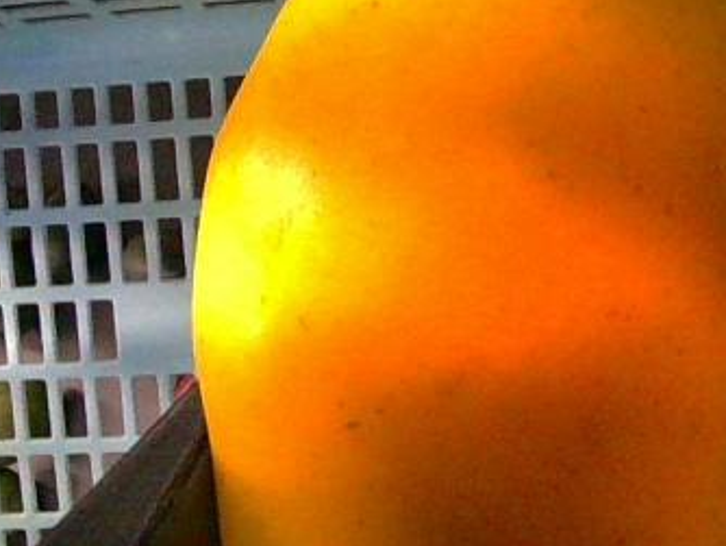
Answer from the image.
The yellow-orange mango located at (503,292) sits 0.069 m from the camera.
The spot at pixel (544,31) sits 0.067 m from the camera.
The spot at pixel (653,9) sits 0.068 m from the camera.
